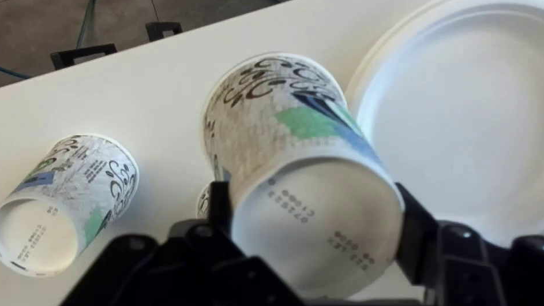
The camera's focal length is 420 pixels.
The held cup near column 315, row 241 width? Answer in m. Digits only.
0.056

